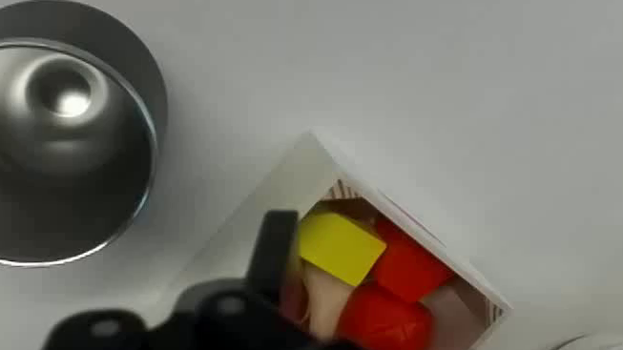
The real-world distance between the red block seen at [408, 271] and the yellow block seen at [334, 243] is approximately 1.8 inches.
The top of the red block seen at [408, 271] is 1.4 inches above the table.
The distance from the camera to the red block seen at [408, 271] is 14.4 inches.
